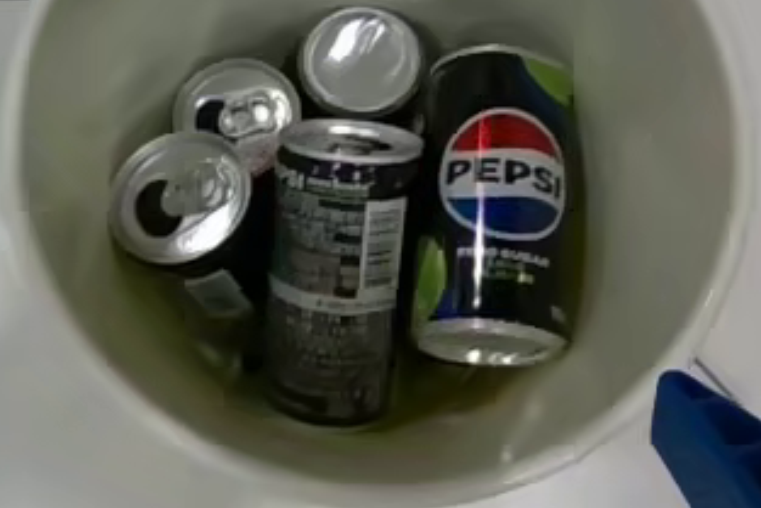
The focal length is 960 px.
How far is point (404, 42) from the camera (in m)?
0.399
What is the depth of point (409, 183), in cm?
33.3
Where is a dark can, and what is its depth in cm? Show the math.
Position in the image: (334, 271)
Endpoints: (314, 421), (353, 120)
Size in the image = sqrt((353 - 314)**2 + (421 - 120)**2) = 304 px
Real size ~ 10.9 cm
Depth = focal length * real size / size in the image = 960 * 10.9 / 304 = 34.4 cm
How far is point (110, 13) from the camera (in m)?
0.318
